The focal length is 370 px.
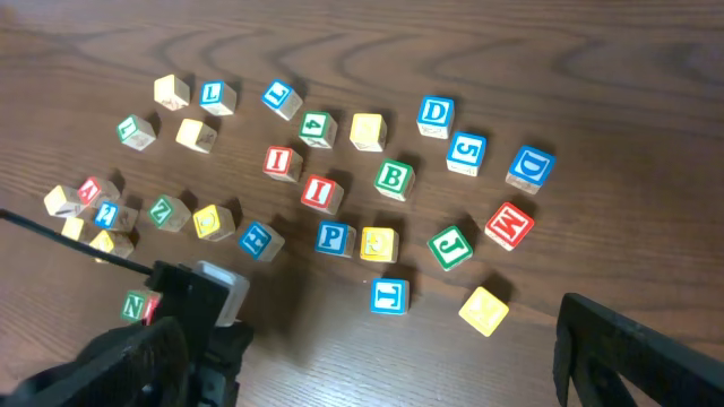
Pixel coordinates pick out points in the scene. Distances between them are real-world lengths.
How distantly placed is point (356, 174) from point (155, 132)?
0.299m

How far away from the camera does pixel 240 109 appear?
46.6 centimetres

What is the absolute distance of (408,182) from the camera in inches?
14.21

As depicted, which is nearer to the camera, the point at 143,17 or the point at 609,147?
the point at 609,147

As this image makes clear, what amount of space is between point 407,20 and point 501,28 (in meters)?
0.106

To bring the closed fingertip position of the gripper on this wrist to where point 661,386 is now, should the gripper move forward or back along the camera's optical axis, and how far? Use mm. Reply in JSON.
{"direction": "back", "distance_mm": 33}

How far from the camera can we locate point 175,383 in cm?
9.0

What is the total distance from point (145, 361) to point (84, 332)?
1.625 feet

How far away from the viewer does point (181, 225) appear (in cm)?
44.4

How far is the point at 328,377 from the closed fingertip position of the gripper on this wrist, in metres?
0.298

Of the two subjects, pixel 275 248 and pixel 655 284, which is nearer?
pixel 655 284

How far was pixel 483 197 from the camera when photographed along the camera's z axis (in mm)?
356

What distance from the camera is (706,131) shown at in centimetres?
31.7

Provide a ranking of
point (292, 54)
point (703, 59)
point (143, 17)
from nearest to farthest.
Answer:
point (703, 59) < point (292, 54) < point (143, 17)

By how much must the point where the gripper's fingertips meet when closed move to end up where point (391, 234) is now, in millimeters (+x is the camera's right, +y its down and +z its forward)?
(31, -5, 248)

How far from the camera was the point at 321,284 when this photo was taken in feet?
1.254

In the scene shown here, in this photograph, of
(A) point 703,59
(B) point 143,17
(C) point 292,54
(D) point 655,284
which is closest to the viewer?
(D) point 655,284

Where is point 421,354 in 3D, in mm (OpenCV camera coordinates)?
(58, 141, 339)

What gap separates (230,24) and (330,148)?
9.99 inches

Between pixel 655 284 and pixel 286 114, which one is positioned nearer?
pixel 655 284

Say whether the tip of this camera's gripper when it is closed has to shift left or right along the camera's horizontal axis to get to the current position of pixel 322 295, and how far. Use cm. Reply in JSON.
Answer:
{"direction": "left", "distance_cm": 3.7}

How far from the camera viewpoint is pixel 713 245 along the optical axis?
29.7 cm

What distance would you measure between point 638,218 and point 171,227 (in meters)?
0.481

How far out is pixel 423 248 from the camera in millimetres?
361

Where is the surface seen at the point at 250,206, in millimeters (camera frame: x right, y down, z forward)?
(-126, 5, 428)

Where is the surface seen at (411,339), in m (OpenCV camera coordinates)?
(0.049, 0.130, 0.344)

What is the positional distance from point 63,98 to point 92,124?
89mm
